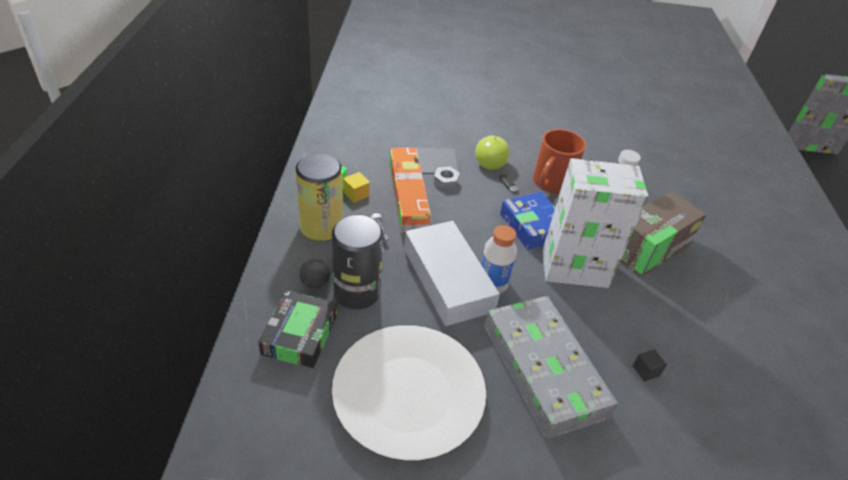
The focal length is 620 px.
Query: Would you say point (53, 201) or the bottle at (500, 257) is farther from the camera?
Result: The bottle at (500, 257)
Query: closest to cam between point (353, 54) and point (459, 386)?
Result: Point (459, 386)
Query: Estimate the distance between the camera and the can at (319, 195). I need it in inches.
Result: About 34.4 in
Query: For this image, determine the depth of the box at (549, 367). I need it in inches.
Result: About 30.2 in
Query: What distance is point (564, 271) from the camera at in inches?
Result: About 35.6 in
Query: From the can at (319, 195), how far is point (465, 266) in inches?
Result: About 9.1 in
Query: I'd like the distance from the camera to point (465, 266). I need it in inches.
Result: About 34.4 in
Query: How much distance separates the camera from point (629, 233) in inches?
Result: About 33.2 in
